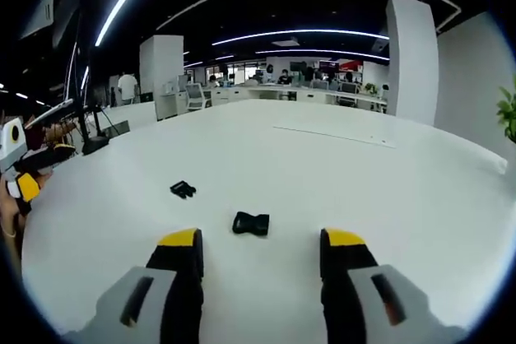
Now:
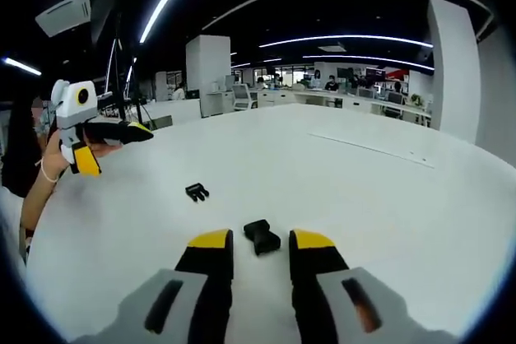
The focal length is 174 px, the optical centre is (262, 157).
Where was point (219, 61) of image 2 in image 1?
[172, 61]
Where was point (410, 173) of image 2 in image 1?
[372, 153]
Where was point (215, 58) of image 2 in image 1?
[168, 58]
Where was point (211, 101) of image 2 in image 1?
[165, 103]
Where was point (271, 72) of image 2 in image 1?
[223, 70]
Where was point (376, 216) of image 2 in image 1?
[349, 190]
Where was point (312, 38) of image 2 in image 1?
[266, 33]
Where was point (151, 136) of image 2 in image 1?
moved
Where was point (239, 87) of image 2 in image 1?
[192, 87]
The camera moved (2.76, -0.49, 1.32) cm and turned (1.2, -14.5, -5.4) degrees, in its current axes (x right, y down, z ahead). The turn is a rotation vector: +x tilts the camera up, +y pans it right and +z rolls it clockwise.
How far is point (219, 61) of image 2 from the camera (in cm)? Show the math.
Match in image 1: (172, 61)
Lens distortion: too large to triangulate
Estimated depth ≈ 427.9 cm
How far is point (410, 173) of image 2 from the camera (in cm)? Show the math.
Match in image 1: (372, 153)
Lens distortion: too large to triangulate
Estimated depth ≈ 20.4 cm
